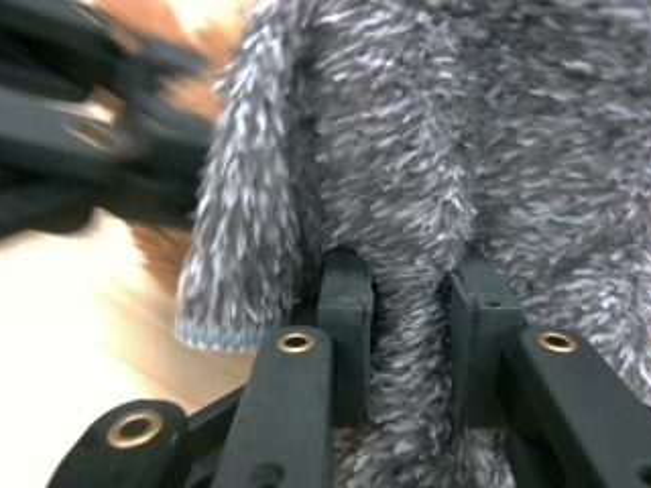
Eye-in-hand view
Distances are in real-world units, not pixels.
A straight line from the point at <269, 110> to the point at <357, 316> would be 39 mm long.
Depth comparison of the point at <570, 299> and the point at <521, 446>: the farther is the point at <570, 299>.
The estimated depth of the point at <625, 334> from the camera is 86 mm.
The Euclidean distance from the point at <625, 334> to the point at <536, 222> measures 30 mm.
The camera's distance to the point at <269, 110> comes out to 79 mm.
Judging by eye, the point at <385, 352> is 87 mm from the camera.
